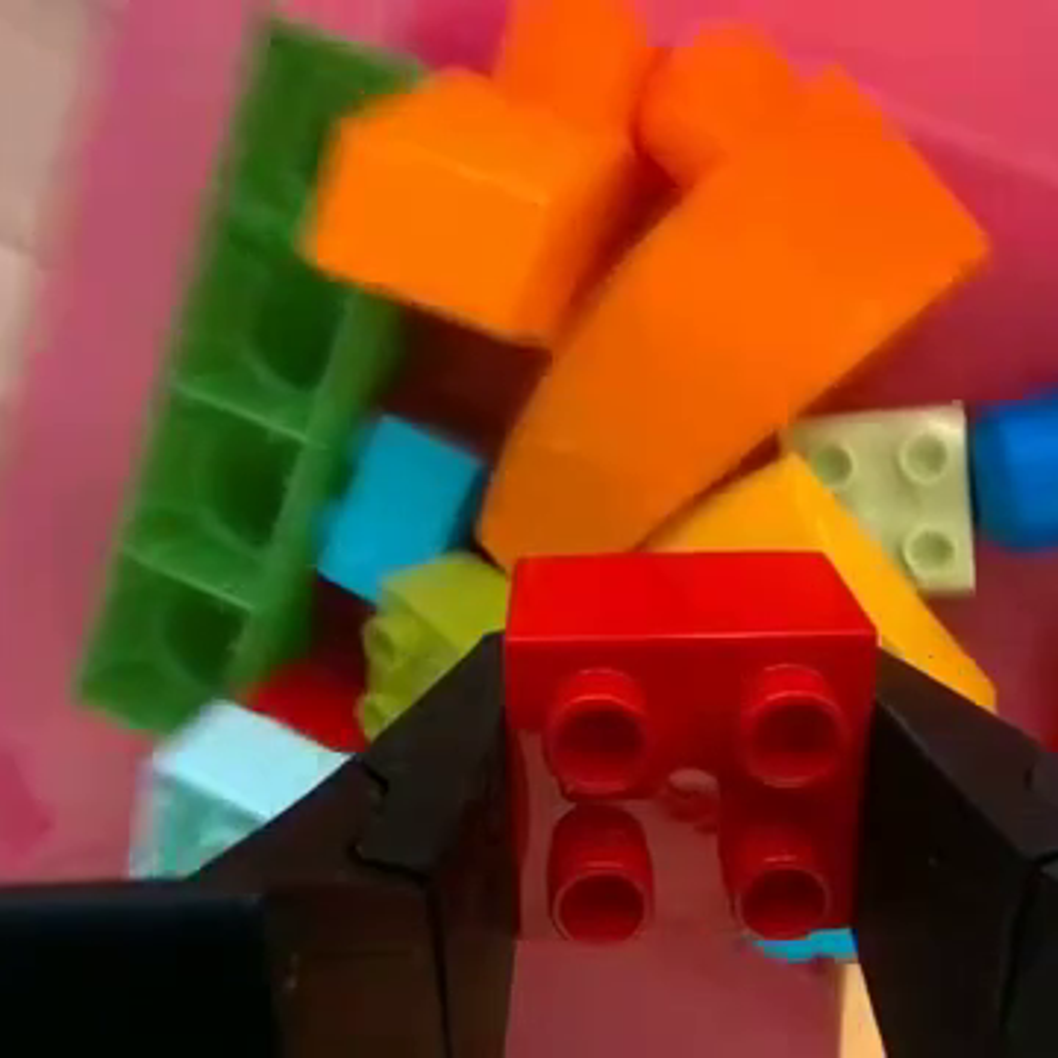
Q: Trimming one side off the image so that the red block @ [689, 659] is cut out, which side goes, the right or left?
[1] left [2] right
A: 2
Q: If a robot mixed up left and right and fetched what it thought was the right one of the yellow rounded block @ [771, 512] and the light blue block @ [401, 518] in this image, which would it bring, the yellow rounded block @ [771, 512] or the light blue block @ [401, 518]?
[1] the yellow rounded block [2] the light blue block
A: 2
Q: Suppose a pointer is wrongly resting on the red block @ [689, 659] instead of the light blue block @ [401, 518]. To fix it, should it slide left or right in the picture?
[1] left [2] right
A: 1
Q: If the yellow rounded block @ [771, 512] and the red block @ [689, 659] were lined up directly in front of the lens without changing how far each is from it, which would stay fully visible, the red block @ [689, 659] or the yellow rounded block @ [771, 512]?
[1] the yellow rounded block [2] the red block
A: 2
